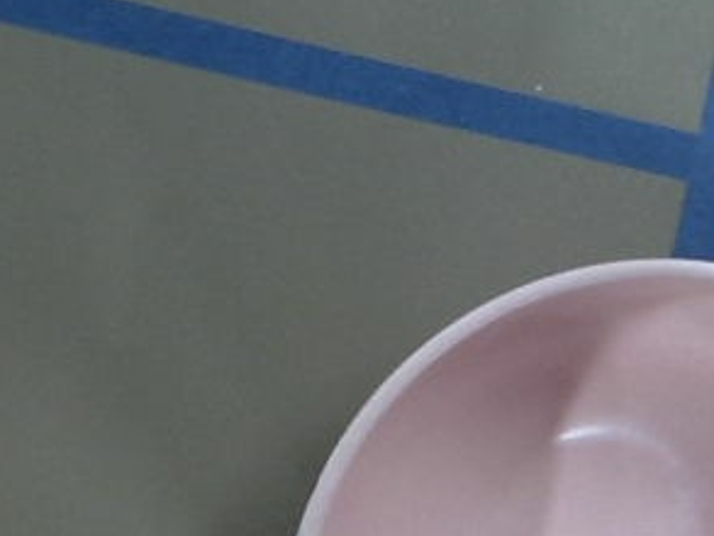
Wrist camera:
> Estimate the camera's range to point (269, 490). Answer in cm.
Around 23.8 centimeters
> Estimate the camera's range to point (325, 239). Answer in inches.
Around 9.3 inches
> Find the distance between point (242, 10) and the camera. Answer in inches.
Around 9.3 inches
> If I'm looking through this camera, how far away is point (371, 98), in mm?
Around 236 millimeters
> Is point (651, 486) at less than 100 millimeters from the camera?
No
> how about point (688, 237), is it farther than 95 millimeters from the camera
Yes
